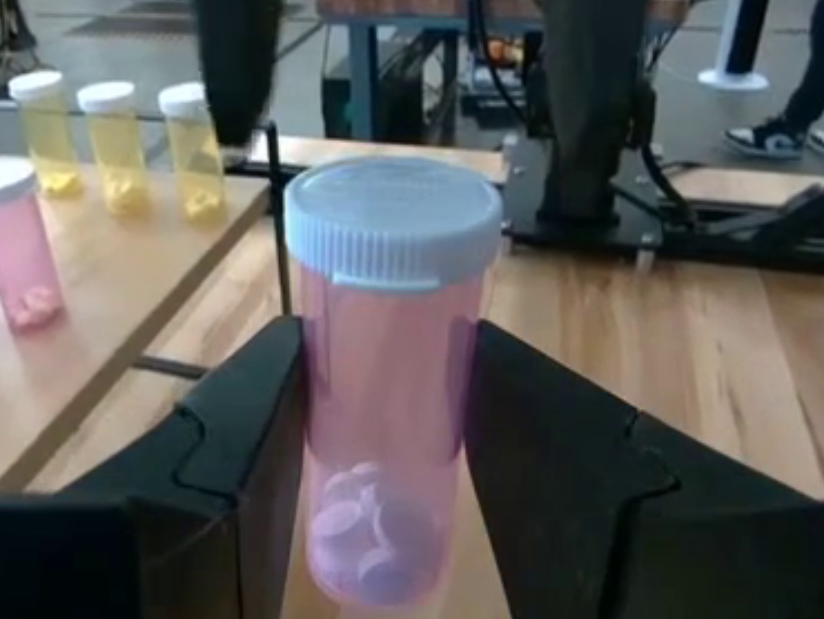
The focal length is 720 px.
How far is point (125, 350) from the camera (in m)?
0.269
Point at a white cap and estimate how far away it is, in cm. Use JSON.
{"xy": [390, 219], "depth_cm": 9.1}
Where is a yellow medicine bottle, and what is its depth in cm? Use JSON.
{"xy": [38, 90], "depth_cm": 35.6}
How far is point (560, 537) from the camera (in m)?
0.072
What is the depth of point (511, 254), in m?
0.581
